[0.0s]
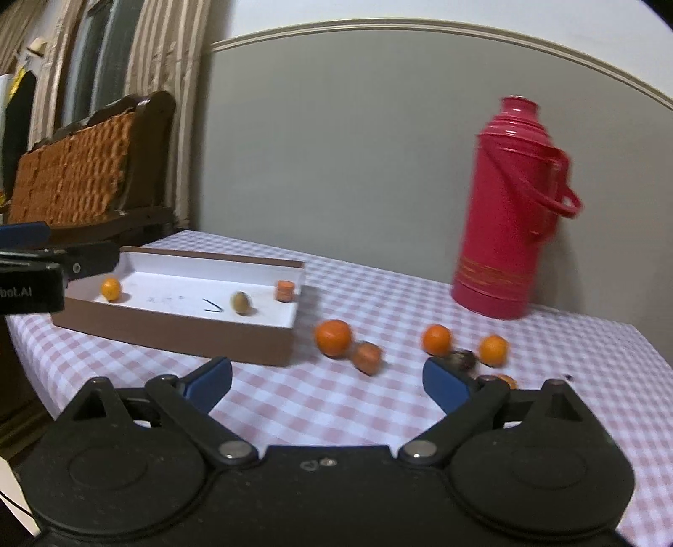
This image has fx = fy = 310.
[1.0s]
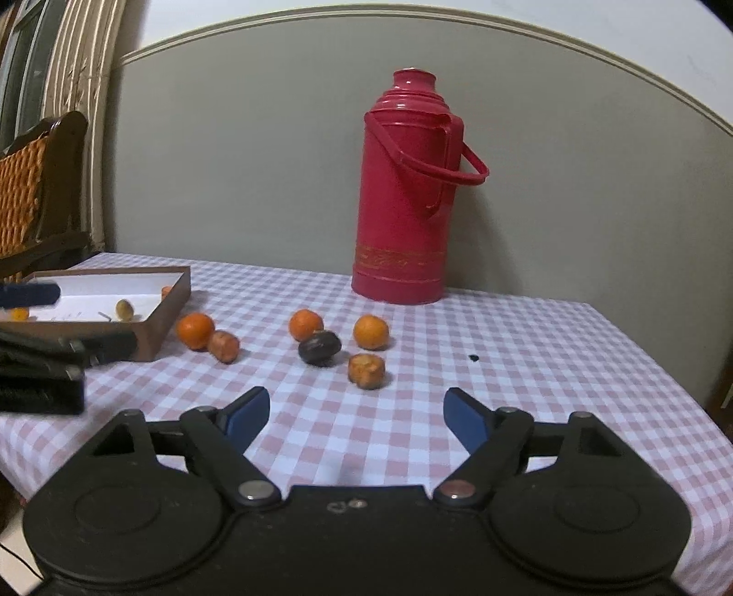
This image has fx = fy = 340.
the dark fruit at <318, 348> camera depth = 31.4 centimetres
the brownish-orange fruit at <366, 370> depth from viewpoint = 28.9 centimetres
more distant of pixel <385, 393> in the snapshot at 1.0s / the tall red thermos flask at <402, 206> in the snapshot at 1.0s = the tall red thermos flask at <402, 206> in the snapshot at 1.0s
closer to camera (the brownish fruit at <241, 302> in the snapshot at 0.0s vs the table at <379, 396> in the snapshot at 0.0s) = the table
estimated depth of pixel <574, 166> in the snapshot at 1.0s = 51.4 centimetres
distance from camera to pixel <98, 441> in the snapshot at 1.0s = 6.5 centimetres
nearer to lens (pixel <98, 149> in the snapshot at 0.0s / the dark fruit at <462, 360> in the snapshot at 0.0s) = the dark fruit at <462, 360> in the snapshot at 0.0s
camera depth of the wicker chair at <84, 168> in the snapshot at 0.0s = 68.4 centimetres
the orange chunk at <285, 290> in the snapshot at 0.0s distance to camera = 42.9 centimetres
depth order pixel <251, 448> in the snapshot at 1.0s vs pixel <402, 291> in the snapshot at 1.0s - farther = pixel <402, 291> in the snapshot at 1.0s
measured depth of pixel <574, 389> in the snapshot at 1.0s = 29.7 centimetres
